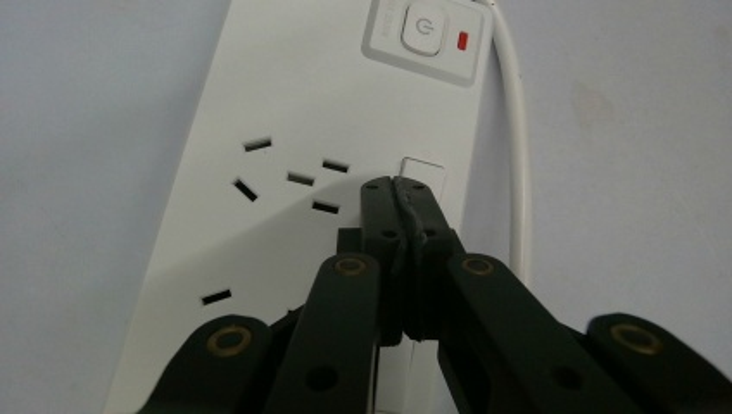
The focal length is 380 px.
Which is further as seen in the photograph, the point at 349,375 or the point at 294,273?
the point at 294,273

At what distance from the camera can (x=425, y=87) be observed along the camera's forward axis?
12.2 centimetres

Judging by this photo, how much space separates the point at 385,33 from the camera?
121 mm

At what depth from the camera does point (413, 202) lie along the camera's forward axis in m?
0.09

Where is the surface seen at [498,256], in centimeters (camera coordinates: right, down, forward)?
(5.1, 1.9, 14.4)

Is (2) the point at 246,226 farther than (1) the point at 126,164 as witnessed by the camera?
No

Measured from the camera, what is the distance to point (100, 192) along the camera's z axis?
123 mm

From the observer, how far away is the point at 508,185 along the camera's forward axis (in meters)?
0.15

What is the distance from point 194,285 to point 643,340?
0.327 ft

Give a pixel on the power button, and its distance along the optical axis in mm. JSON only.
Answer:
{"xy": [422, 26], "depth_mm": 123}

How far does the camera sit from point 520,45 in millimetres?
159

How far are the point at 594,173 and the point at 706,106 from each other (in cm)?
7.2

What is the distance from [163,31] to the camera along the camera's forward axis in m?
0.13

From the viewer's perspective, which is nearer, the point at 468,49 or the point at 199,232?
the point at 199,232

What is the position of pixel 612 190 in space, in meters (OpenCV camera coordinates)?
(0.104, -0.007, 0.158)

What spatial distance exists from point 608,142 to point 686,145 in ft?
0.13

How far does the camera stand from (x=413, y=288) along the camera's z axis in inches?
3.12

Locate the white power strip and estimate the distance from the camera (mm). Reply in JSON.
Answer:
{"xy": [285, 130], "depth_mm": 112}

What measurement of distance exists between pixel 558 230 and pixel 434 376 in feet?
0.27
